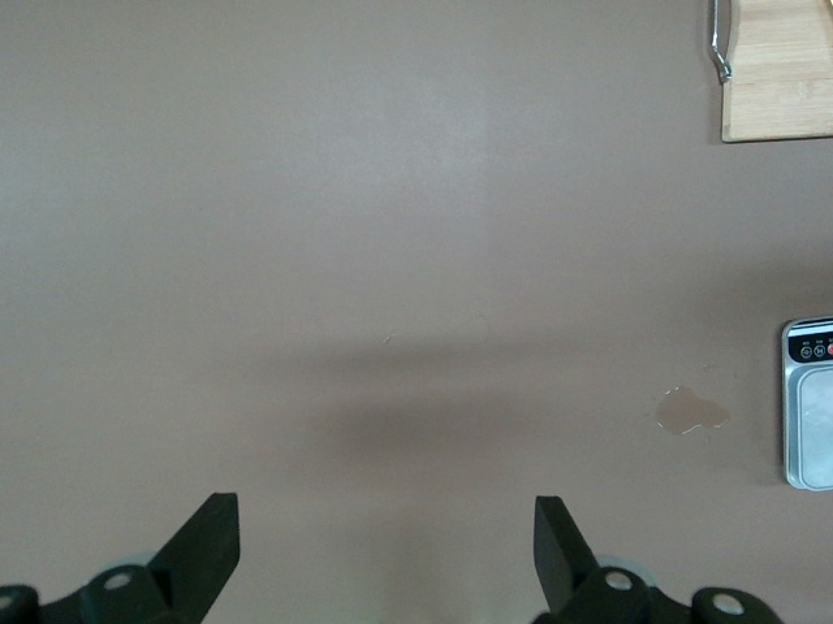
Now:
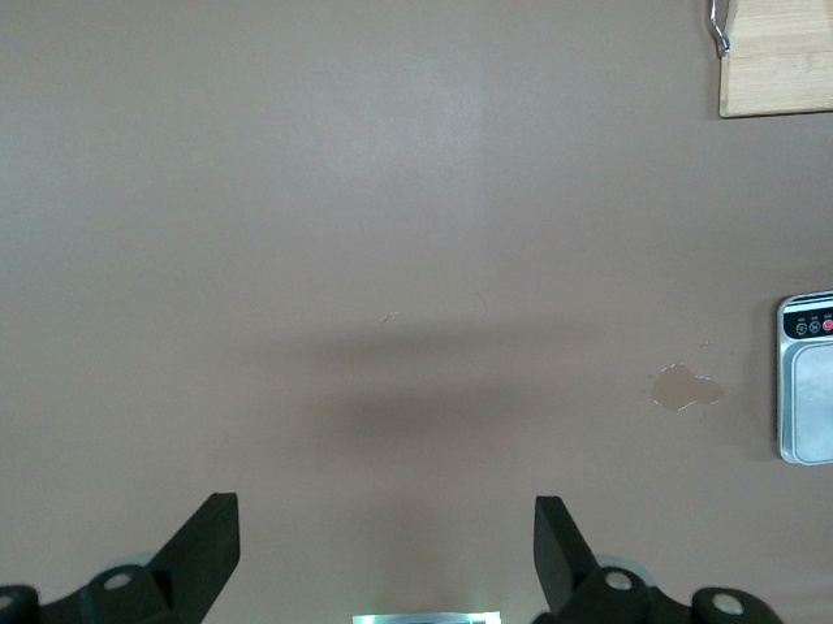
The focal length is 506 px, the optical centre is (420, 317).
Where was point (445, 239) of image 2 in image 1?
[449, 261]
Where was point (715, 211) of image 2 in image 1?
[718, 234]
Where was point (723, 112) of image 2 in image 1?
[725, 137]
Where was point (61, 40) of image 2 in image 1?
[70, 62]
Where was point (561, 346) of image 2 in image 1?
[565, 368]
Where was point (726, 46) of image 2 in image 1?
[728, 72]
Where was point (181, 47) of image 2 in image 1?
[188, 69]
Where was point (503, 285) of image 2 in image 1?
[506, 306]
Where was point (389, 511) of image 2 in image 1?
[390, 534]
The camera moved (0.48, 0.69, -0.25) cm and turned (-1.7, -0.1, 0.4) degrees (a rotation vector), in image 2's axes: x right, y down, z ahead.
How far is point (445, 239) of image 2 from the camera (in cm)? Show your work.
Match in image 1: (449, 261)
Lens distortion: small
Without the rotation = (449, 261) rotated by (1.7, 0.1, -0.4) degrees = (450, 246)
Parallax in y = 246 - 239 = 7 px, too small to triangulate
Estimated depth ~ 56.7 cm
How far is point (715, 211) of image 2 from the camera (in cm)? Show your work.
Match in image 1: (718, 234)
Lens distortion: small
Without the rotation = (718, 234) rotated by (1.7, 0.1, -0.4) degrees = (720, 216)
Parallax in x = 720 - 715 = 5 px, too small to triangulate
Estimated depth ~ 55.7 cm
